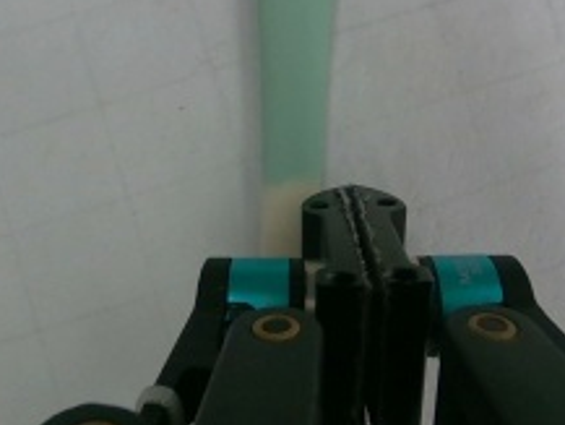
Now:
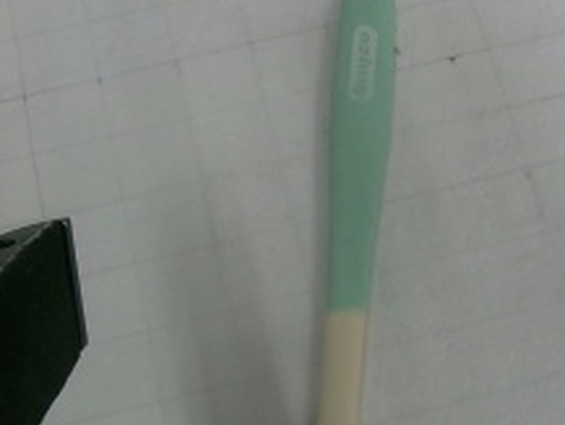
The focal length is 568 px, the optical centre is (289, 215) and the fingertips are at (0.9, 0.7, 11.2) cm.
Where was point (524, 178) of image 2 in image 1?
out of view
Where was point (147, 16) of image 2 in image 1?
out of view
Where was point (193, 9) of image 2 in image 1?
out of view
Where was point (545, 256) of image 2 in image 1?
out of view
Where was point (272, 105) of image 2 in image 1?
out of view
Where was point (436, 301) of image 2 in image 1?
[417, 164]
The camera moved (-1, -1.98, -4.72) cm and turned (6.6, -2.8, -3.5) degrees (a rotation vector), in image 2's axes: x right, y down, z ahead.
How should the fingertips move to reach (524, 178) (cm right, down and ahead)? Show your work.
Match in image 1: out of view, so can't triangulate
Estimated depth: about 16.7 cm
Right of the camera = (x - centre x) * depth / focal length = (524 - 289) * 16.7 / 568 = 6.9 cm
Down from the camera = (y - centre y) * depth / focal length = (178 - 215) * 16.7 / 568 = -1.1 cm
From the fingertips = (right, down, depth) - fingertips = (6.9, -1.1, 16.7) - (0.9, 0.7, 11.2) = (6.0, -1.8, 5.5) cm
Between the fingers? no
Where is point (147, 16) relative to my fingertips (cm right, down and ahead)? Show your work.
Match in image 1: out of view, so can't triangulate
Estimated depth: about 17.8 cm
Right of the camera = (x - centre x) * depth / focal length = (147 - 289) * 17.8 / 568 = -4.5 cm
Down from the camera = (y - centre y) * depth / focal length = (16 - 215) * 17.8 / 568 = -6.2 cm
From the fingertips = (right, down, depth) - fingertips = (-4.5, -6.2, 17.8) - (0.9, 0.7, 11.2) = (-5.4, -6.9, 6.6) cm
Between the fingers? no
